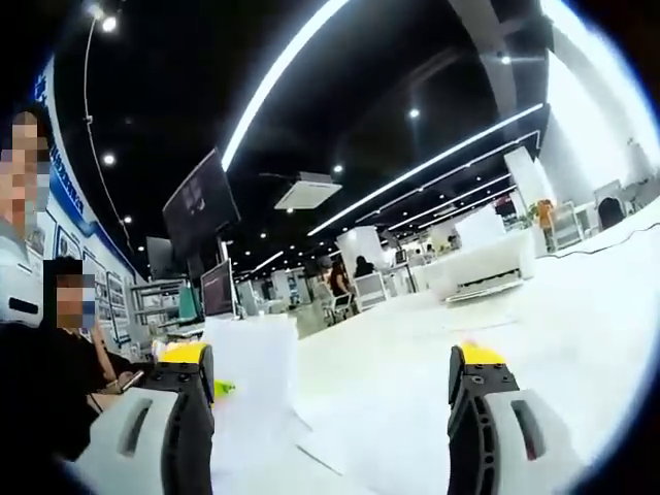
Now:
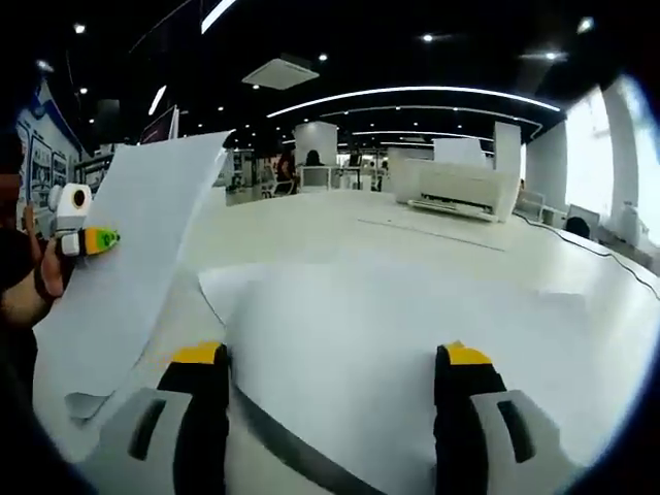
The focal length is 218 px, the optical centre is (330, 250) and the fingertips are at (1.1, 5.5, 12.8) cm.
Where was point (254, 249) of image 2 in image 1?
[332, 380]
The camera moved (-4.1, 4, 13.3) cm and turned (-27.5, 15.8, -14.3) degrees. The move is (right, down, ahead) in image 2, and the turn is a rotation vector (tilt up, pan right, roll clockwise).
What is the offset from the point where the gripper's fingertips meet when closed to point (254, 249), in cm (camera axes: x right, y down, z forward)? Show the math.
Match in image 1: (332, 380)
Lens distortion: too large to triangulate
Estimated depth ≈ 28.7 cm
Right of the camera ≈ -10.5 cm
Down from the camera ≈ -0.2 cm
Offset = (right, down, depth) − fingertips = (-10.5, -0.2, 28.7) − (1.1, 5.5, 12.8) = (-11.6, -5.7, 15.9) cm
Would the fingertips close on that exact spot? no
